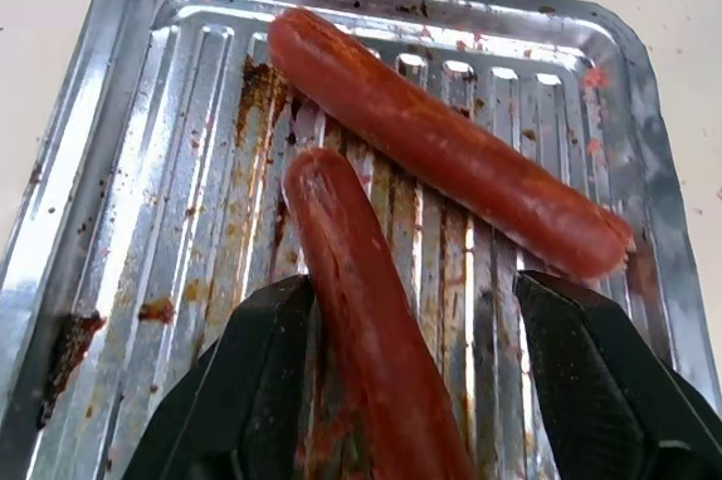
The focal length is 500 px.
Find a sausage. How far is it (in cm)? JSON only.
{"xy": [425, 475], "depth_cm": 8.1}
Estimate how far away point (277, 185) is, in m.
0.112
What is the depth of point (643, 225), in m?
0.118
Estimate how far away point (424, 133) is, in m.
0.109
